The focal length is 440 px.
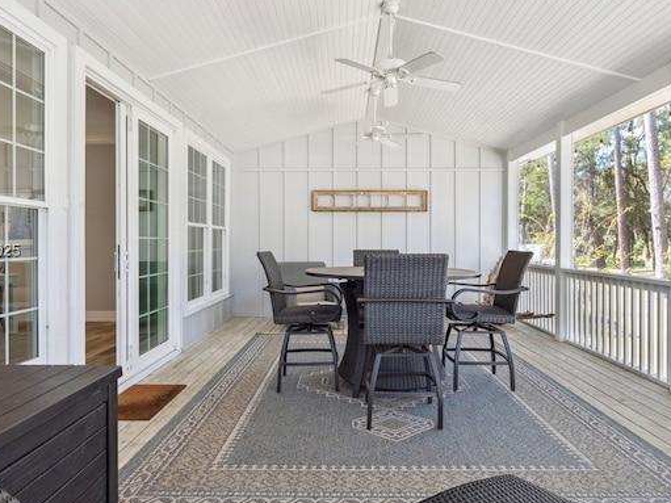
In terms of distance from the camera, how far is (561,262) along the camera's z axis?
5189 mm

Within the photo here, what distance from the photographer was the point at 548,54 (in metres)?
3.91

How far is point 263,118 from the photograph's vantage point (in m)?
5.91

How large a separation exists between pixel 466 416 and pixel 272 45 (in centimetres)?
349

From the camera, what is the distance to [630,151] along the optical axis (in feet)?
14.2

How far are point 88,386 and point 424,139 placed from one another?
6.49 metres

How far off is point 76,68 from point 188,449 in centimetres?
244

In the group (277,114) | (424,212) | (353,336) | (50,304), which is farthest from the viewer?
(424,212)

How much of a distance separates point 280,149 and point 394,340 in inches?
201

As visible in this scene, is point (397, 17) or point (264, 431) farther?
point (397, 17)

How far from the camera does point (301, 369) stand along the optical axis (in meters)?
3.97

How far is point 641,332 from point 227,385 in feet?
11.9

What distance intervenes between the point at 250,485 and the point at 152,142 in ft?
10.6

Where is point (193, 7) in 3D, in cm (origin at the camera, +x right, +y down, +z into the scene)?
(-101, -173, 311)

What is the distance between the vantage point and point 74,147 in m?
2.78

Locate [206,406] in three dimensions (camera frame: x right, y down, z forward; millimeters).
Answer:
(-896, 1080, 3039)

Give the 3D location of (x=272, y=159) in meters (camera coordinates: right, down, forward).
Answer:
(-1.03, -1.50, 7.14)

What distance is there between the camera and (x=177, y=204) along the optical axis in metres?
4.62

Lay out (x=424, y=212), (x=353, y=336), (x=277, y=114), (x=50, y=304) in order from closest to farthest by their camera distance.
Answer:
(x=50, y=304), (x=353, y=336), (x=277, y=114), (x=424, y=212)

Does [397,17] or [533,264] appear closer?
[397,17]

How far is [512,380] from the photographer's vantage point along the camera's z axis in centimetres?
331

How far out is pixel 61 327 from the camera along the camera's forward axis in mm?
2657

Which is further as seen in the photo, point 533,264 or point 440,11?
point 533,264
